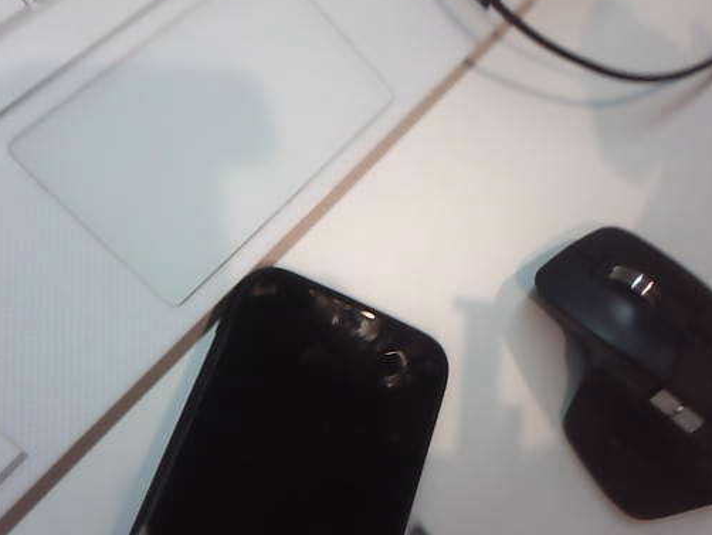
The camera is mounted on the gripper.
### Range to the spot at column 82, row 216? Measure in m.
0.195 metres

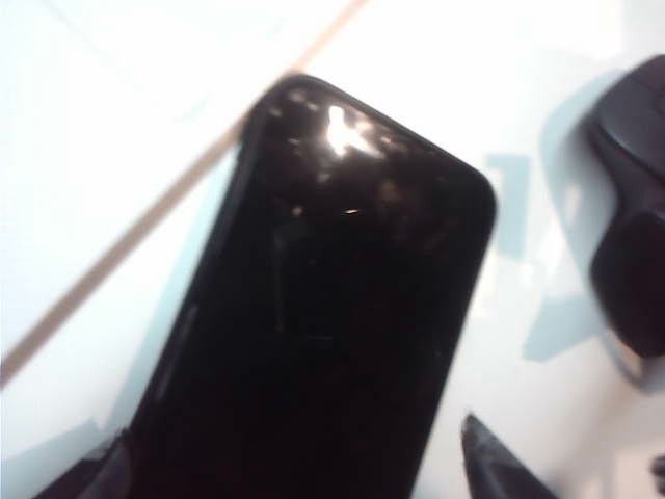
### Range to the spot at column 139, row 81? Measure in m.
0.107 metres

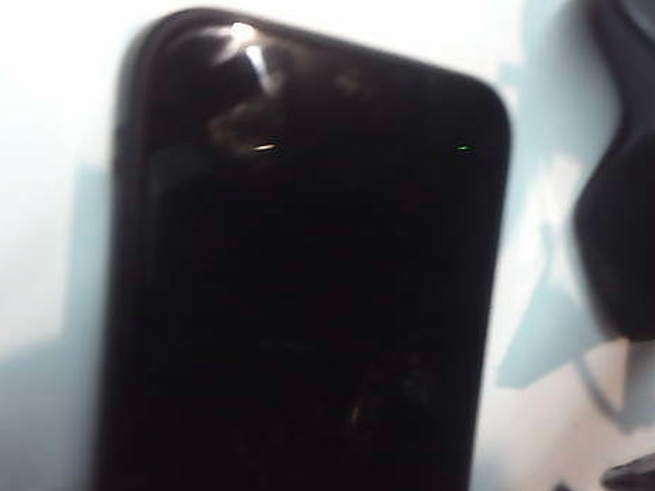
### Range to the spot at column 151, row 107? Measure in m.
0.098 metres

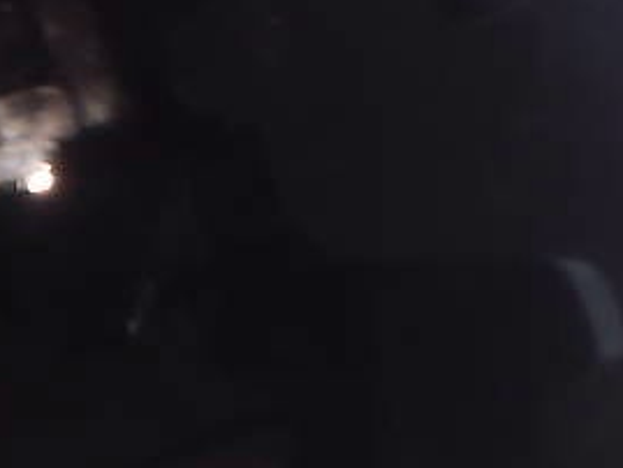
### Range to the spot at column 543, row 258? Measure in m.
0.103 metres

